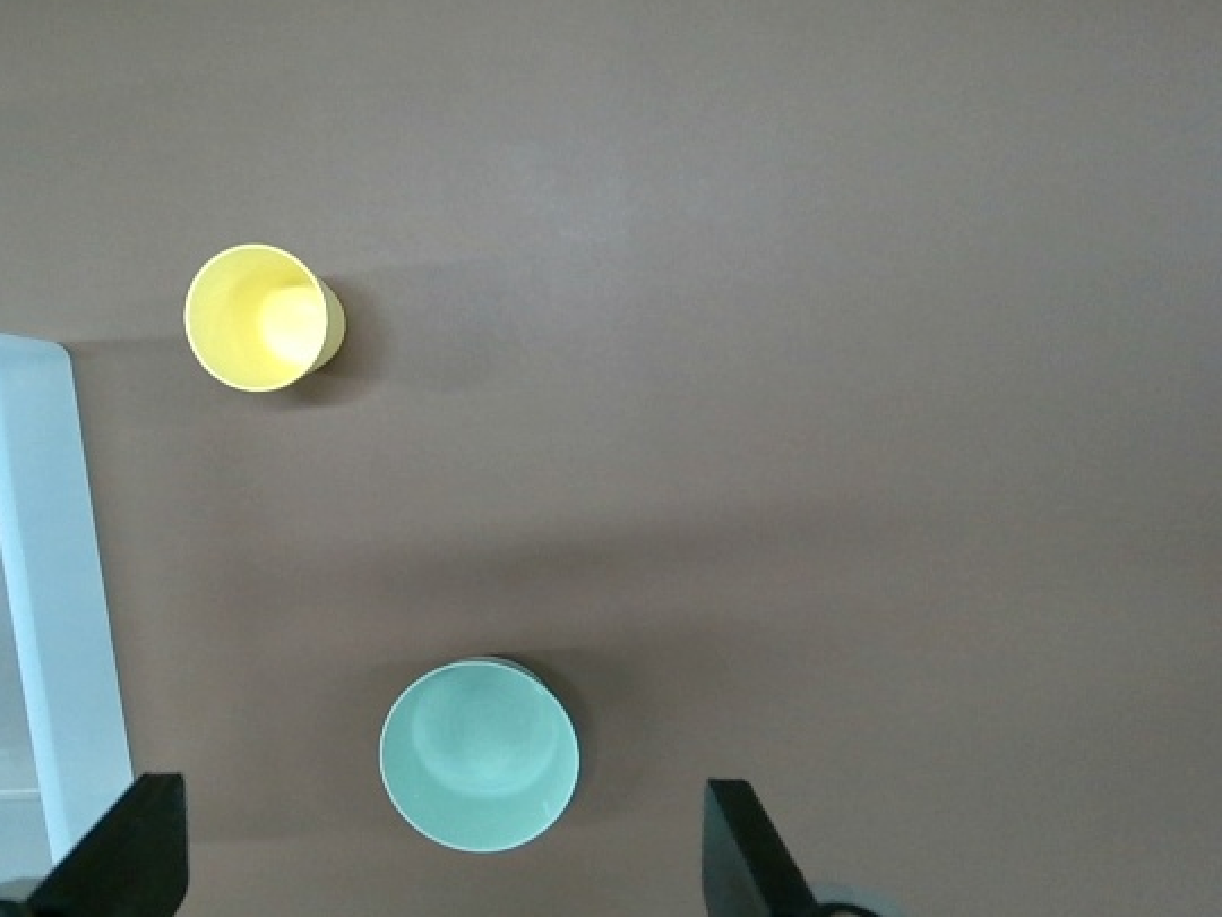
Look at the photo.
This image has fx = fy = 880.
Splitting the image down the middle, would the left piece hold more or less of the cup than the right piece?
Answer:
more
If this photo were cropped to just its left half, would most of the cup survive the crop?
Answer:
yes
